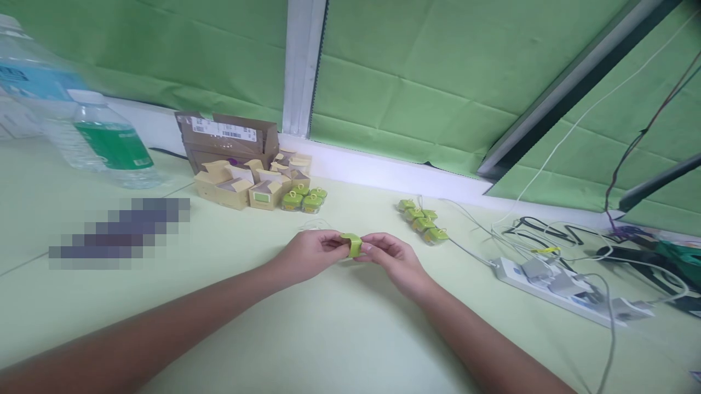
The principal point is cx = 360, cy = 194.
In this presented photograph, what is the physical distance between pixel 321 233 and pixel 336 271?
120 mm

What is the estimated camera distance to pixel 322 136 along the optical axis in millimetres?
626

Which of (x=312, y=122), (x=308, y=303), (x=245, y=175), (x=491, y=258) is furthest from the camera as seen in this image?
(x=312, y=122)

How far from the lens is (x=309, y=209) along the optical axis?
1.434 ft

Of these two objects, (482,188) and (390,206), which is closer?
(390,206)

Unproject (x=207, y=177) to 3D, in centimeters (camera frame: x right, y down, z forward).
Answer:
(-32.4, -4.8, 37.1)

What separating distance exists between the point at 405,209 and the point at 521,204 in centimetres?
59.4

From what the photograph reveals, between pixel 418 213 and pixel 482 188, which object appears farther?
pixel 482 188

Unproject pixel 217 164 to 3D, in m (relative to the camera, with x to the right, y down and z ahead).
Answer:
(-0.301, -0.084, 0.368)

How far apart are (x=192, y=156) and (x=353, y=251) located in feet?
1.61

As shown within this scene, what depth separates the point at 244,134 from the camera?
398mm

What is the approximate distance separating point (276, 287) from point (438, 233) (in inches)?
14.59

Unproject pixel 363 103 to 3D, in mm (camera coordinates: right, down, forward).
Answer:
(10, -387, 556)

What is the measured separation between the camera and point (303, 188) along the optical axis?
468 millimetres

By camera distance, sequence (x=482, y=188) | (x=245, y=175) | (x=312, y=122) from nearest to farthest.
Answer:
(x=245, y=175) → (x=312, y=122) → (x=482, y=188)

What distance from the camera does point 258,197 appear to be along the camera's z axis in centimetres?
39.5

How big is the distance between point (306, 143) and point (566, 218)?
3.977ft

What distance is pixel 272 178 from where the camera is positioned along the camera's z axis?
1.332 ft

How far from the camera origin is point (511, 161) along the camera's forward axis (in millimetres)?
700

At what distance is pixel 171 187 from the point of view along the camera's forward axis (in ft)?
1.39

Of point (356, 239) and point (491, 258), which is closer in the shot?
point (356, 239)

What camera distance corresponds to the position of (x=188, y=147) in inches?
16.10

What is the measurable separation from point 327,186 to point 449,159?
20.26 inches
